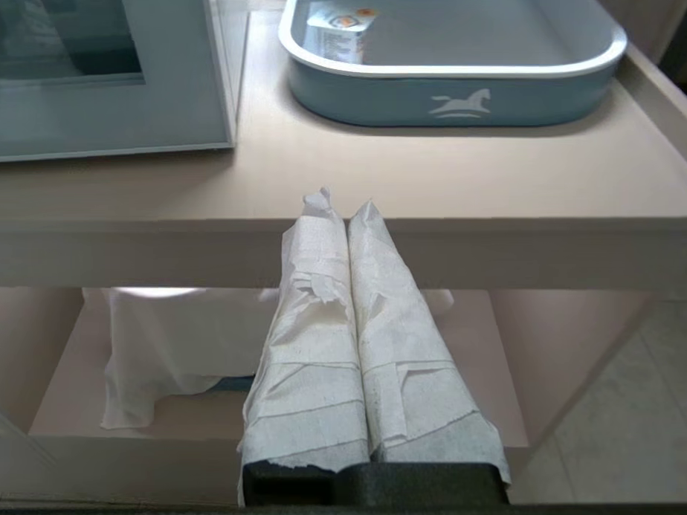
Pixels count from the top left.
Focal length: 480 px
Depth reading at pixel <629, 412> in meters? Just the number.

1.259

Camera-to-pixel <554, 470> range in meters? Just the number.

1.155

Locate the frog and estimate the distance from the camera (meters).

No frog visible

